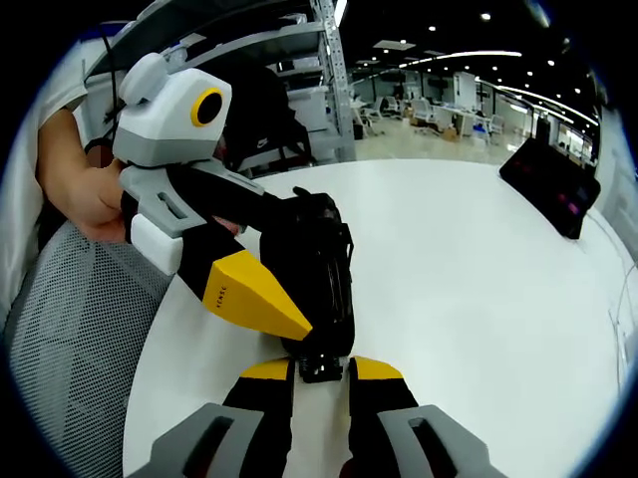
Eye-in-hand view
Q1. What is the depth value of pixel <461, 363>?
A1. I'd estimate 11.2 cm.

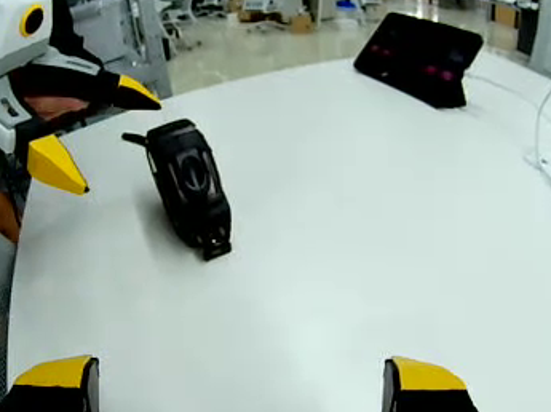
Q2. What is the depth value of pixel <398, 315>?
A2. I'd estimate 20.1 cm.

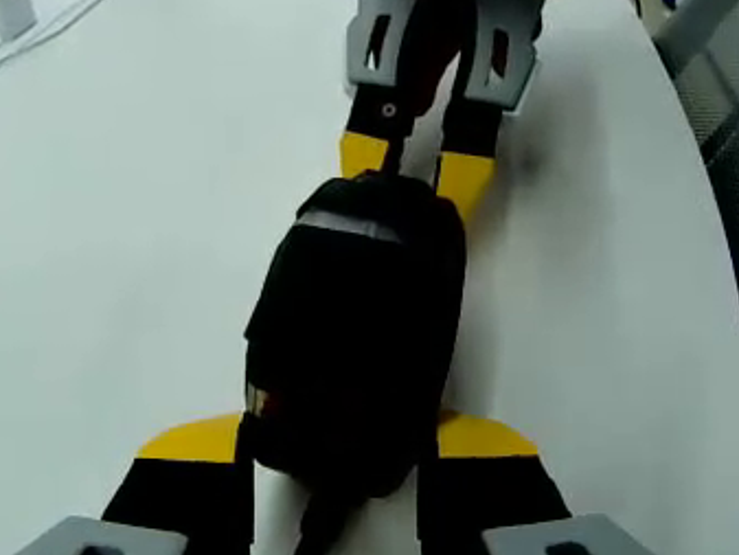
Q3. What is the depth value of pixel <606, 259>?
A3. I'd estimate 20.2 cm.

